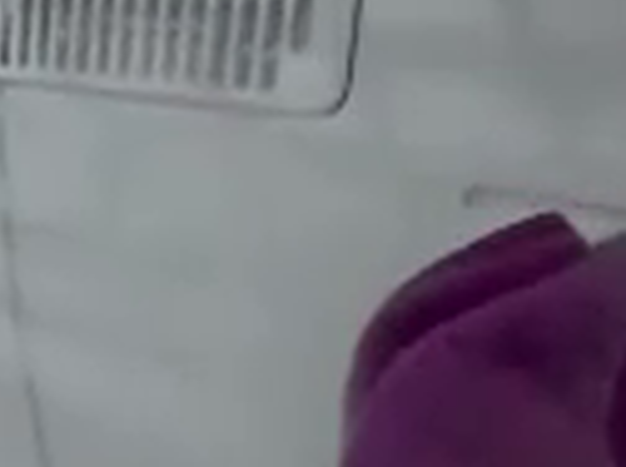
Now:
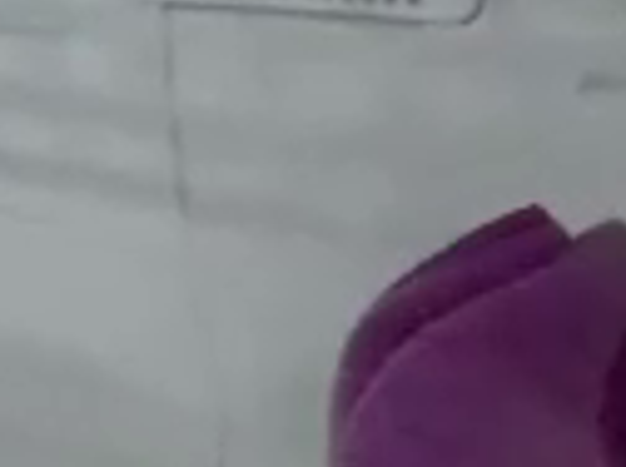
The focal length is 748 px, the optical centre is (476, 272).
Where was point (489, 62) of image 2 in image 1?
[357, 163]
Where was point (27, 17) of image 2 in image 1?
out of view
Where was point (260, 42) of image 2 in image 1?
[98, 131]
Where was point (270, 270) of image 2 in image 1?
[113, 400]
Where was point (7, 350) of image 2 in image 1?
out of view
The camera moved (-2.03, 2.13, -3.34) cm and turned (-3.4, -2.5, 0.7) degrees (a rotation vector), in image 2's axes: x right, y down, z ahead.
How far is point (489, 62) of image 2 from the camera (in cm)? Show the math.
Same point in image 1: (357, 163)
Lens distortion: small
Corrected for the turn = (357, 163) rotated by (3.4, 2.5, -0.7) degrees = (388, 119)
Shift in x = 388 - 489 = -101 px
Pixels from centre = 388 - 476 = -88 px
Depth = (focal length × move right - pixels from centre × move ahead) / shift = (748 × (-2.03) - (-88) × (-3.34)) / (-101) = (-1518.44 - 293.92) / (-101) = -1812.36 / (-101) = 17.9 cm
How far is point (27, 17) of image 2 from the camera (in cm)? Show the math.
Same point in image 1: out of view, so can't triangulate
Estimated depth ≈ 19.9 cm
